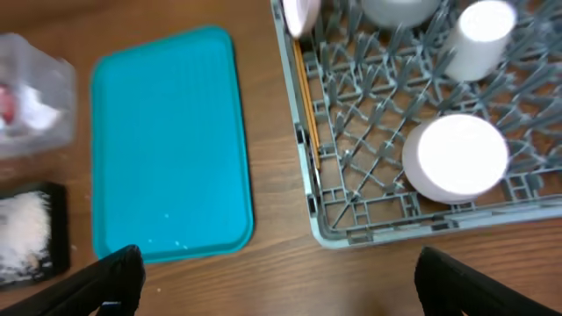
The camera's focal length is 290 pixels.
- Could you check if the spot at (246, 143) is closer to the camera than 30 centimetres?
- No.
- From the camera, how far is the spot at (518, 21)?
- 42.0 centimetres.
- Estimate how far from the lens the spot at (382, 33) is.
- 46.7 centimetres.
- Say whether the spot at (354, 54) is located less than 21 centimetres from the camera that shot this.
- No.
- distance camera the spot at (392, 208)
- 41.9 centimetres.
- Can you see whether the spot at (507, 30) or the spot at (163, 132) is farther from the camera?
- The spot at (163, 132).
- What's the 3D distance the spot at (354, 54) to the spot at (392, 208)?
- 24.6 centimetres.
